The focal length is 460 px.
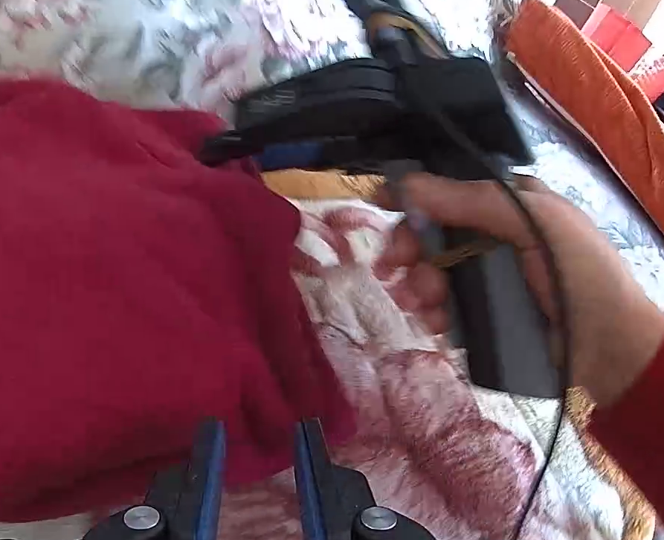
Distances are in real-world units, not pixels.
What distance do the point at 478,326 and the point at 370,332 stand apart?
0.13m

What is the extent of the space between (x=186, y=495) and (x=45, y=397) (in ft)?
0.23

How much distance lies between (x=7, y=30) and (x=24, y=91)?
0.07 meters

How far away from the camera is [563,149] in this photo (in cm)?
48.8

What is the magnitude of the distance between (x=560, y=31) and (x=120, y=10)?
0.46 meters

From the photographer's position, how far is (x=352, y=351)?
27.7 cm

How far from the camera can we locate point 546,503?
0.26m

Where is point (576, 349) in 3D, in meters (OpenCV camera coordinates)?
(0.096, 0.027, 0.158)

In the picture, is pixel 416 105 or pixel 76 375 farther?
pixel 416 105

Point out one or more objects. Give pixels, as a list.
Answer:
- crumpled dark-red knitted garment [116,300]

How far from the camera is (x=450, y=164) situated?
0.592 feet

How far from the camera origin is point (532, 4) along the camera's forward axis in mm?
452

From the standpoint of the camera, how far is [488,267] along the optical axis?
6.75 inches

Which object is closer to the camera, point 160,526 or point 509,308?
point 160,526

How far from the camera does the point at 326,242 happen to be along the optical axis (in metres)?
0.35

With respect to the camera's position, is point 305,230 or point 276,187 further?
point 276,187

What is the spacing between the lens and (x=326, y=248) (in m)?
0.34

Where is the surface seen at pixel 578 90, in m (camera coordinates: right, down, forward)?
(0.289, -0.211, 0.447)
